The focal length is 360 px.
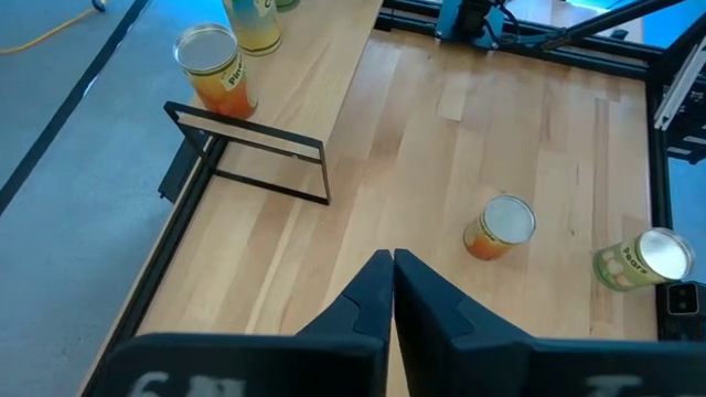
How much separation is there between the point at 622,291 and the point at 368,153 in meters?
0.441

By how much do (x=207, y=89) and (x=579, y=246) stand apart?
0.573 m

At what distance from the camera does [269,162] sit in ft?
1.987

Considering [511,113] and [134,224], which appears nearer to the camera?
[511,113]

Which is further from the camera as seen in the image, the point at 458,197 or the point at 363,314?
the point at 458,197

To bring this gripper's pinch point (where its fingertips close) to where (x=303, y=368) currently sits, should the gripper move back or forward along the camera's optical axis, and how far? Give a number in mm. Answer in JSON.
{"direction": "back", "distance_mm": 74}

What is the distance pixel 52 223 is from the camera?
1.434m

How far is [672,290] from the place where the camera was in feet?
1.664

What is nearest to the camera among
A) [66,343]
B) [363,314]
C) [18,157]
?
[363,314]

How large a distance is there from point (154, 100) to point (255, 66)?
4.826 ft

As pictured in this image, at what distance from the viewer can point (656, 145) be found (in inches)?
24.62

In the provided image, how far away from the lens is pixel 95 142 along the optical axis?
1.589 m

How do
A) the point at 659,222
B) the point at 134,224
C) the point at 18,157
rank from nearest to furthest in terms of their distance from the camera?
1. the point at 659,222
2. the point at 134,224
3. the point at 18,157

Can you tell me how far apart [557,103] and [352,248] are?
475 mm

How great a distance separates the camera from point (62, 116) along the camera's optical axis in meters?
1.636

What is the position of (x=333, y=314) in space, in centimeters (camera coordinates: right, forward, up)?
(-0.4, 6.5, -2.1)

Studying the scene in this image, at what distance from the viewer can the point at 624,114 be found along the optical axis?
0.655 m

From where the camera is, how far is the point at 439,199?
58.3 cm

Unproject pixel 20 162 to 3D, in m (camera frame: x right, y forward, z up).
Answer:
(-1.462, 1.538, 0.173)

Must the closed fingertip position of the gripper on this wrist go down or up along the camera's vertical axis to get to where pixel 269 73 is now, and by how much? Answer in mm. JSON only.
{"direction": "up", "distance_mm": 199}

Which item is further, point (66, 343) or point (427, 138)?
point (66, 343)

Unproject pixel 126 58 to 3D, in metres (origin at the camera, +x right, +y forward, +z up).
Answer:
(-1.161, 1.785, 0.725)

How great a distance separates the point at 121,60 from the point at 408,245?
1927 millimetres

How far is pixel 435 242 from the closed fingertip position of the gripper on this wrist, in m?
0.461

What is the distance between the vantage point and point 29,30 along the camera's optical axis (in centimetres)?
184.0

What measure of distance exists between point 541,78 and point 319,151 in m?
0.512

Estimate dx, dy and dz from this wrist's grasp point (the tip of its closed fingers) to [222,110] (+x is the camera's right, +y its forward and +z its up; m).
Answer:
(-0.174, 0.326, 0.131)
